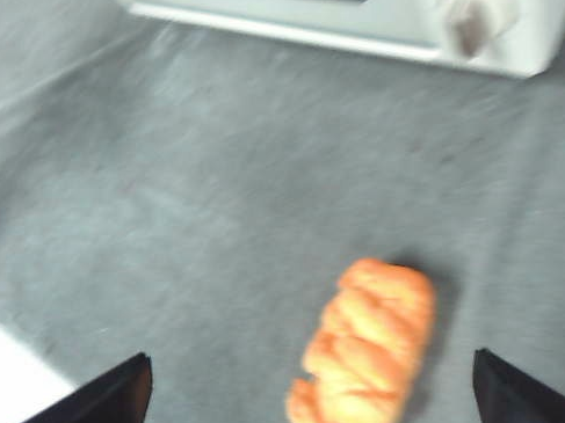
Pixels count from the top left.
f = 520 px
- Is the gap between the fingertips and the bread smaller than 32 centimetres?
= yes
